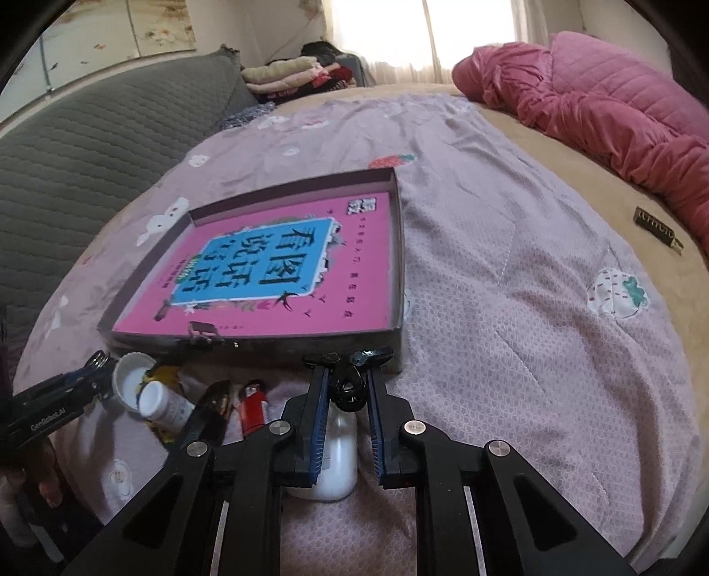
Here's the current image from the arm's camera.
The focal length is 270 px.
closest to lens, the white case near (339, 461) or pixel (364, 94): the white case near (339, 461)
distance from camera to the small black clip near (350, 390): 0.113 metres
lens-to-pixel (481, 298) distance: 0.170 metres
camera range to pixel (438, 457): 0.062 metres
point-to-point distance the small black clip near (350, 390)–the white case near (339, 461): 0.043 metres
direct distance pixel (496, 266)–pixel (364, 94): 1.293 metres
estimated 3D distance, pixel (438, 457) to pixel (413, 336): 0.108 metres
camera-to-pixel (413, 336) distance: 0.167 metres
